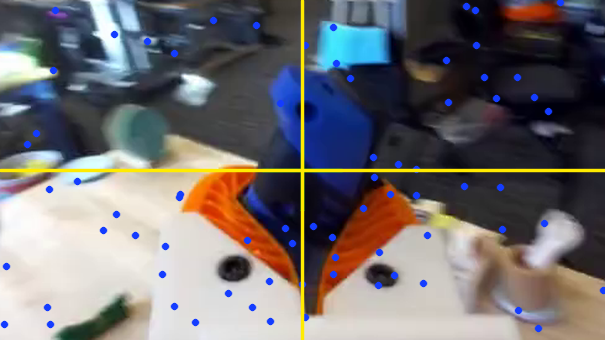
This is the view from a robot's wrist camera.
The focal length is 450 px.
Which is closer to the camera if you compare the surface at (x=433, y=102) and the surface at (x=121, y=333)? the surface at (x=121, y=333)
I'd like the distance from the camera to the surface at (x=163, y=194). 90 cm
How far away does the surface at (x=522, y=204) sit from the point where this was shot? 220 cm
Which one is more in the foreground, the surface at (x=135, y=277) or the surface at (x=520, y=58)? the surface at (x=135, y=277)
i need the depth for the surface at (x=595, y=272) 179 cm
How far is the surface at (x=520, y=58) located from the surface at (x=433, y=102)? 81 cm
